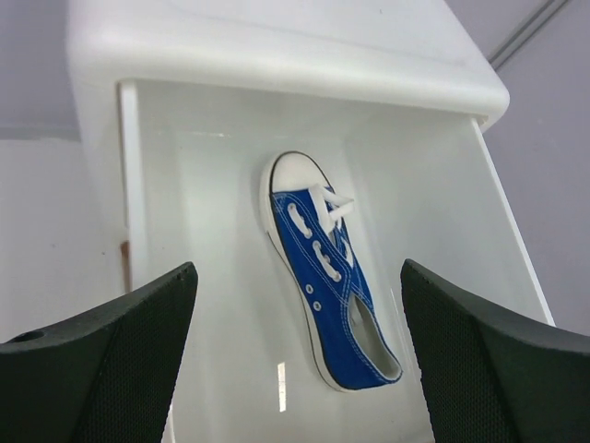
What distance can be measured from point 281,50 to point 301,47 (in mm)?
16

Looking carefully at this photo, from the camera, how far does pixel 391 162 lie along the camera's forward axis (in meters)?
0.411

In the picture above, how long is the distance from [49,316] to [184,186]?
0.347 metres

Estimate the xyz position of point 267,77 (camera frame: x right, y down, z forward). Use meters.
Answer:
(-0.019, -0.087, 0.216)

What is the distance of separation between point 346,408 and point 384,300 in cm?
12.3

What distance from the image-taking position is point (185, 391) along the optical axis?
302mm

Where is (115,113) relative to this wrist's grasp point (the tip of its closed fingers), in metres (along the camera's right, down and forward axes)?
(-0.104, -0.081, 0.055)

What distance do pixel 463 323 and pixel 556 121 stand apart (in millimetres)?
787

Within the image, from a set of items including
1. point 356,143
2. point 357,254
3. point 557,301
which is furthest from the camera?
point 557,301

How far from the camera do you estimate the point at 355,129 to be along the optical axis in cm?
44.9

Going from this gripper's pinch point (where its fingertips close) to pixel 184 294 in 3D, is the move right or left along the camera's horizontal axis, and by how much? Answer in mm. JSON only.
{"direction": "left", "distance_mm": 41}

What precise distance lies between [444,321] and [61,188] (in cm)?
68.8

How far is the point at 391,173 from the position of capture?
0.412 m

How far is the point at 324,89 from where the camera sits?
0.235m

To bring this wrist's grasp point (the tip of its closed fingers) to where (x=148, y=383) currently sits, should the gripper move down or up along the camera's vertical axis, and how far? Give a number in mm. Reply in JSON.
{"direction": "down", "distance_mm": 27}

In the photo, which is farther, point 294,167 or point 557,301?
point 557,301

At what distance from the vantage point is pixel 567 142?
26.64 inches

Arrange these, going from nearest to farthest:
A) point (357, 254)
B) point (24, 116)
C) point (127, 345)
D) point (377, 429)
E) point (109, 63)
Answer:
1. point (127, 345)
2. point (109, 63)
3. point (377, 429)
4. point (357, 254)
5. point (24, 116)

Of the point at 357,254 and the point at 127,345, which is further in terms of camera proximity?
the point at 357,254

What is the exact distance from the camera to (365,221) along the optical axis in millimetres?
435

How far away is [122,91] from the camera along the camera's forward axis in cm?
19.3

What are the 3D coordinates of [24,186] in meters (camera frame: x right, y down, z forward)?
(-0.459, -0.060, 0.593)

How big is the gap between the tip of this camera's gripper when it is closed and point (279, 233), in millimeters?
210

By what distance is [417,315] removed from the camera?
127mm

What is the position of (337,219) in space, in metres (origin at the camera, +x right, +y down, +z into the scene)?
(0.038, -0.004, 0.363)

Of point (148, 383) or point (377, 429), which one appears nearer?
point (148, 383)
